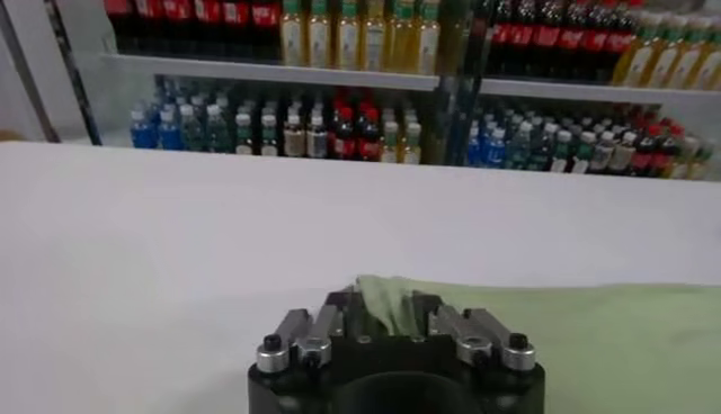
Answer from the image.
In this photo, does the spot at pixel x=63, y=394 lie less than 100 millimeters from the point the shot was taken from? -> Nope.
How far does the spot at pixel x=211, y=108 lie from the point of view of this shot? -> 105.3 centimeters.
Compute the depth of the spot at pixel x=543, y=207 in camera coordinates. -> 35.2 centimeters.
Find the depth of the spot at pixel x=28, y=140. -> 167.7 centimeters.
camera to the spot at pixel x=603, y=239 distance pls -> 31.8 centimeters.
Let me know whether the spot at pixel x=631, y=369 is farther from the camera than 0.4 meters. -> Nope.
